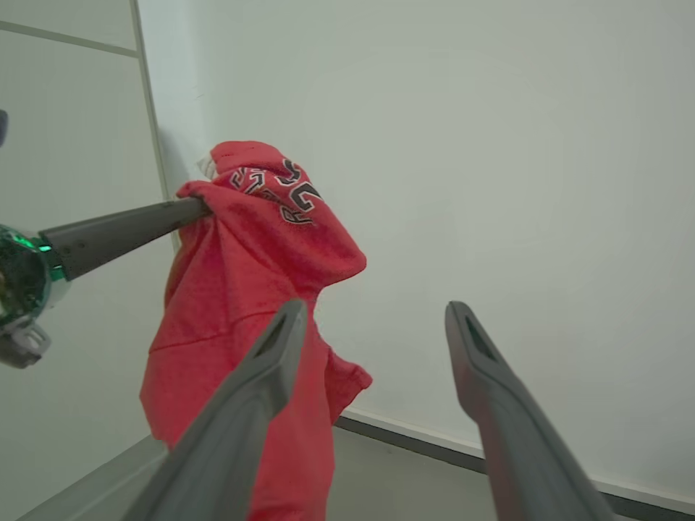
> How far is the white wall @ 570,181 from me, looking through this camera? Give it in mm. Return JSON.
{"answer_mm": 512}
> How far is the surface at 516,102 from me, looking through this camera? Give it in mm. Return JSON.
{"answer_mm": 533}
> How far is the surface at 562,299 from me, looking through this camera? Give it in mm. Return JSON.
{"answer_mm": 549}
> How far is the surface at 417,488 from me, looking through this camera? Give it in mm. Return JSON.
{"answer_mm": 683}
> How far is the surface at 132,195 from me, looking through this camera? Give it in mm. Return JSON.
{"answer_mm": 772}
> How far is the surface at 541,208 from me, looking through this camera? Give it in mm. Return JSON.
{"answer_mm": 542}
